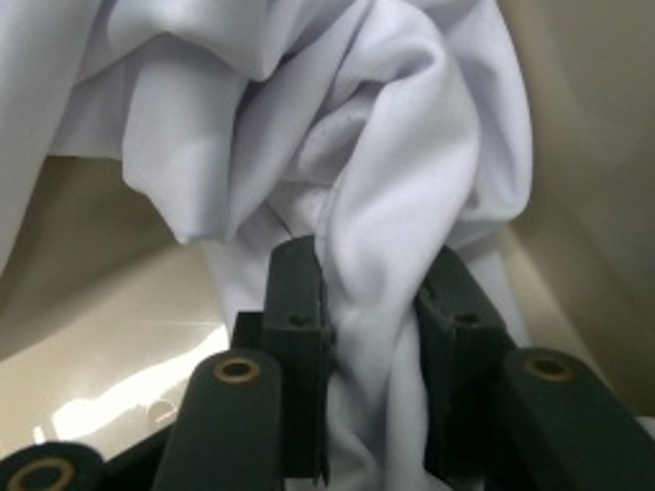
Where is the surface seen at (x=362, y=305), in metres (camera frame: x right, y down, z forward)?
(0.005, 0.009, 0.086)

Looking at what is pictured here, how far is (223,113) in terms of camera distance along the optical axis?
0.077 meters

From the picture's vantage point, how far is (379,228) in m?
0.085

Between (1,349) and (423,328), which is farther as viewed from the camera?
(1,349)

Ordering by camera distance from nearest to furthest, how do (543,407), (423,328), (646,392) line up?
(543,407) < (423,328) < (646,392)

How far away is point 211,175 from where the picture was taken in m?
0.079

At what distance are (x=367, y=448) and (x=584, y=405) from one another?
1.27 inches

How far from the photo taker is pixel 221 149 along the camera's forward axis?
0.257 ft

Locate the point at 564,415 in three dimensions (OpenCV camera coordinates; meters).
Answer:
(0.026, 0.019, 0.062)

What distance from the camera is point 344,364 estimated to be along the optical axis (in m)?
0.085

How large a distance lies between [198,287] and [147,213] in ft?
0.073

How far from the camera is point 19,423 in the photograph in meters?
0.127

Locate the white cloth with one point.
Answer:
[397,108]

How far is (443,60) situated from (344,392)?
0.167ft

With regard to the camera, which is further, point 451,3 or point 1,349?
point 1,349

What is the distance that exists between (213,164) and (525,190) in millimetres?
49

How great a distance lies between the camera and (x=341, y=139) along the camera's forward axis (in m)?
0.089

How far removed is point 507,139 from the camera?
8.9cm
